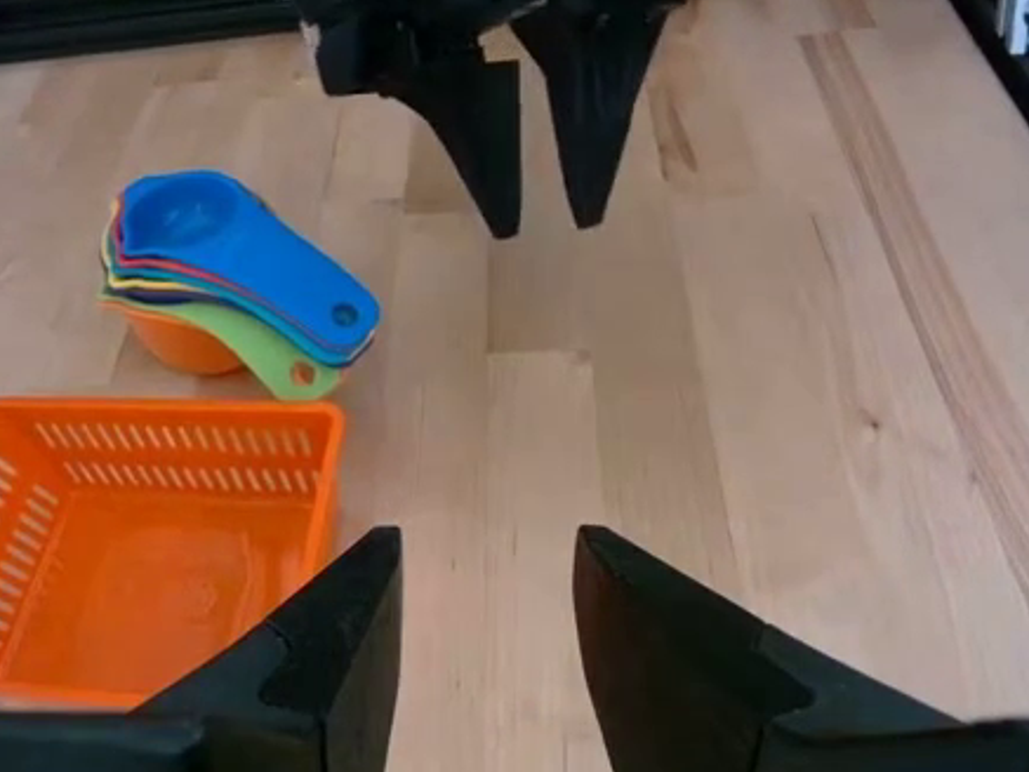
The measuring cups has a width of 3.3 inches.
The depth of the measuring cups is 12.3 inches.
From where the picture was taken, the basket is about 12.8 inches away.
